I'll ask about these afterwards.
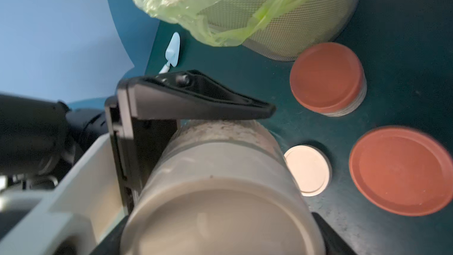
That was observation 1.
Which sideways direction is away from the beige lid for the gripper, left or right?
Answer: left
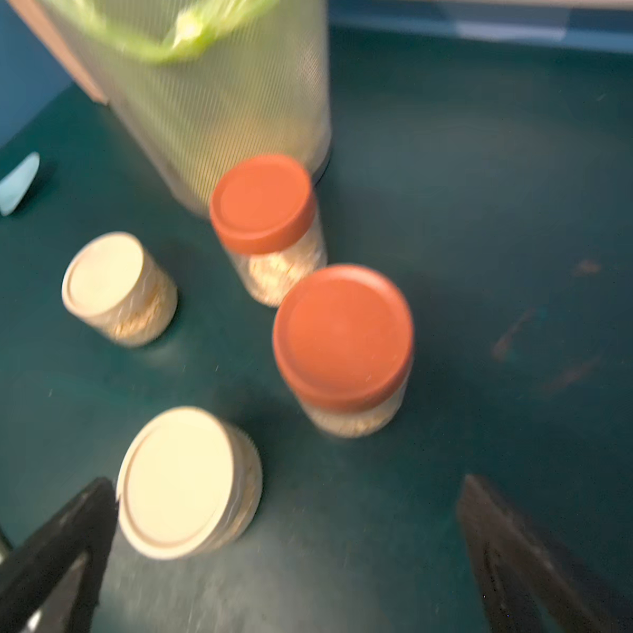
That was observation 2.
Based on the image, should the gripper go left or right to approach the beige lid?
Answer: left
